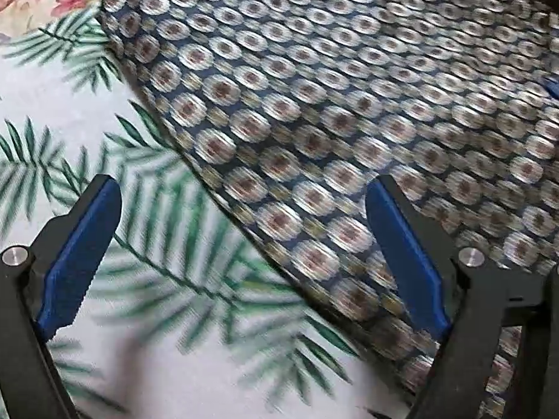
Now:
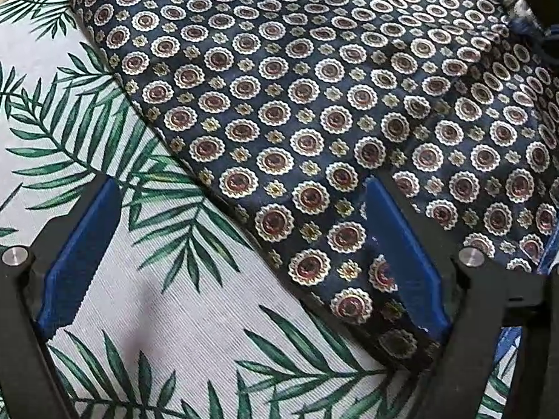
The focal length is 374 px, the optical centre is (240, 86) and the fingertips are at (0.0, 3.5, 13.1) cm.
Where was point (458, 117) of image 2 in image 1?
[516, 177]
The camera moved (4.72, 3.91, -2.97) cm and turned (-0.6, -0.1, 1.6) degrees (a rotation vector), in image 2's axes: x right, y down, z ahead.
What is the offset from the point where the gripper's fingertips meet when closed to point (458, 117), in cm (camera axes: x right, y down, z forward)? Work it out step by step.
In image 1: (516, 177)
Lens distortion: too large to triangulate
Depth ≈ 16.8 cm
Right of the camera ≈ 11.2 cm
Down from the camera ≈ 1.6 cm
Offset = (right, down, depth) − fingertips = (11.2, 1.6, 16.8) − (0.0, 3.5, 13.1) = (11.2, -1.9, 3.7) cm
Between the fingers? no
